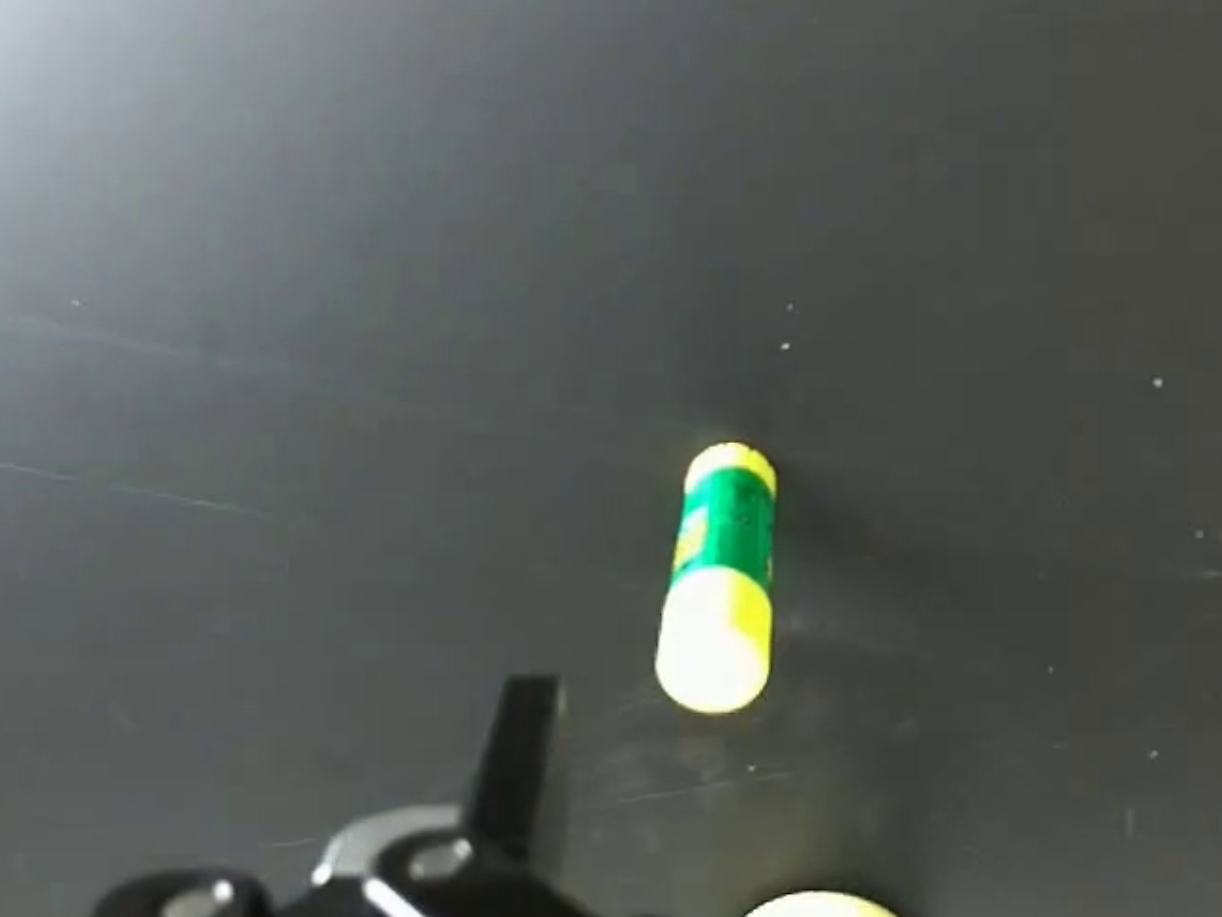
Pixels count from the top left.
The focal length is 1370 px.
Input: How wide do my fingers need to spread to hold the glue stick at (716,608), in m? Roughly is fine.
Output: 0.03 m, roughly.
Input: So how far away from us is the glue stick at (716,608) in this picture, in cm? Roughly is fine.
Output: Approximately 38 cm.
